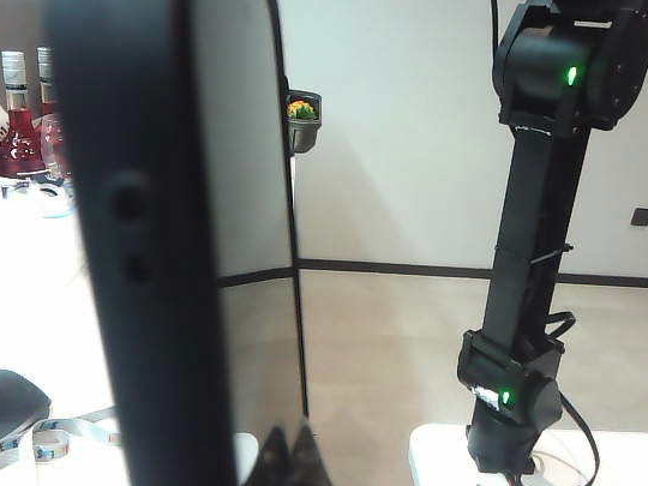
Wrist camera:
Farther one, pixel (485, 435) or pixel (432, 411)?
Pixel (432, 411)
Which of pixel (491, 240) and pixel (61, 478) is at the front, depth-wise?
Pixel (61, 478)
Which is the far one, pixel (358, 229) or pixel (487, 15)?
Pixel (358, 229)
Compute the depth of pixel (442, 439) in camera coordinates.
1.8 feet
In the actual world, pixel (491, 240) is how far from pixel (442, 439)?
6.4 feet
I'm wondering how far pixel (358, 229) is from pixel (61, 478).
6.4 feet
